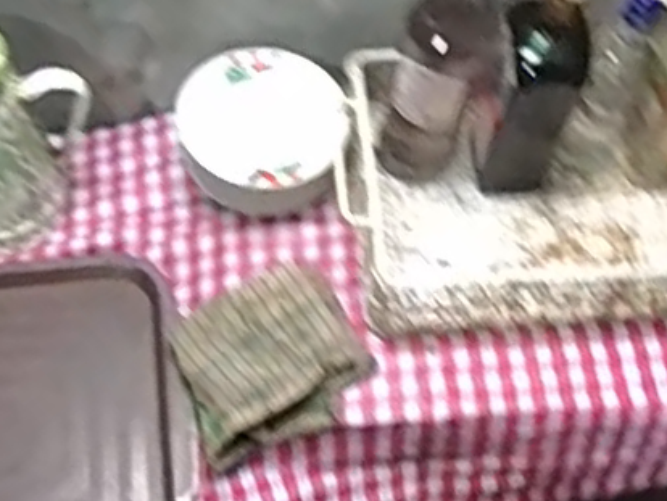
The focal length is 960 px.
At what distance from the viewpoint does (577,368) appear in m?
0.808

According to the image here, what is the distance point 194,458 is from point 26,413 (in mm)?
154

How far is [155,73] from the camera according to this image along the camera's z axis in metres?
0.897

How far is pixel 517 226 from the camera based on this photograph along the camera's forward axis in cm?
87.8

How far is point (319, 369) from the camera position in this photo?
76.4 cm

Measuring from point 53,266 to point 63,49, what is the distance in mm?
188

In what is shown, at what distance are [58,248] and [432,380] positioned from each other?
0.351 meters

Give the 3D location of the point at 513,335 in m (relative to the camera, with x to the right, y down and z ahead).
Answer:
(0.154, 0.074, 0.821)

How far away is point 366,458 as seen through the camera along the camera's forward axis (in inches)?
31.72

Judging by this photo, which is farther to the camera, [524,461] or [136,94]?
[136,94]

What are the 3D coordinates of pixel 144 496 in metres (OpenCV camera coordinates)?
(-0.152, 0.198, 0.751)

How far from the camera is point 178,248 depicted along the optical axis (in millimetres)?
862

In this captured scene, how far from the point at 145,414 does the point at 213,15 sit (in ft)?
1.151

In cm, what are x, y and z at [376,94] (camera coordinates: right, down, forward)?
(3.8, -14.0, 88.3)

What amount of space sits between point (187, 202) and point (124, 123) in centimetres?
11.3

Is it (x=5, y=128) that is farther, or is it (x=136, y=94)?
(x=136, y=94)

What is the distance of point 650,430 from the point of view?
81.0cm

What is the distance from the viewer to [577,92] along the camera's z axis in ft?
2.675

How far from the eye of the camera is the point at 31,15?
2.681 feet

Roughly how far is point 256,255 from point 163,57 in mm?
203

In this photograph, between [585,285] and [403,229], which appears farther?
[403,229]
